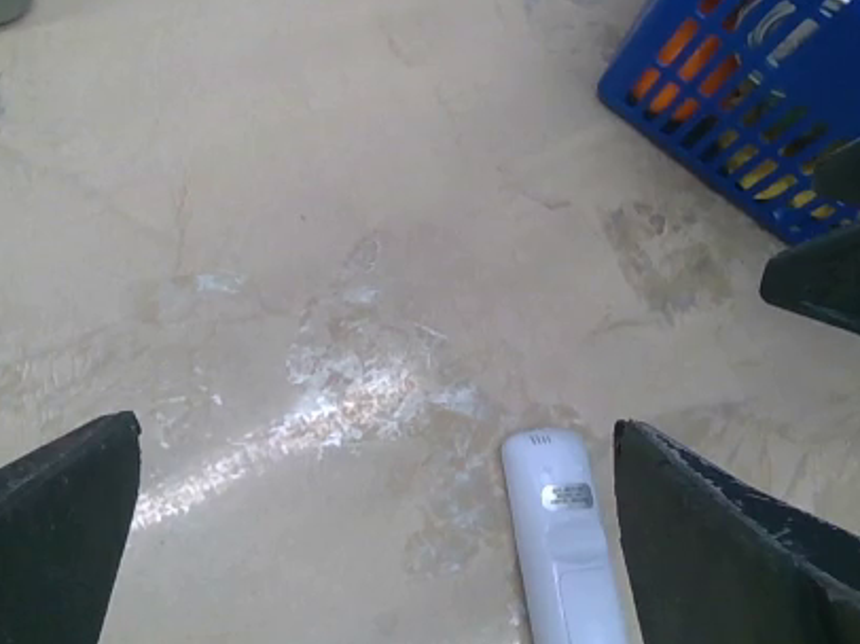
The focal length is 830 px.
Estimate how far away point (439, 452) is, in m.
0.400
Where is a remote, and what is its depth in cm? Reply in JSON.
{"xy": [577, 615], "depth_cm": 36.7}
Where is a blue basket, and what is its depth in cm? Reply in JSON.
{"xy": [769, 58], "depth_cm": 44.8}
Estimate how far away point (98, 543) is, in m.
0.128
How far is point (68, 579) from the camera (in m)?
0.117
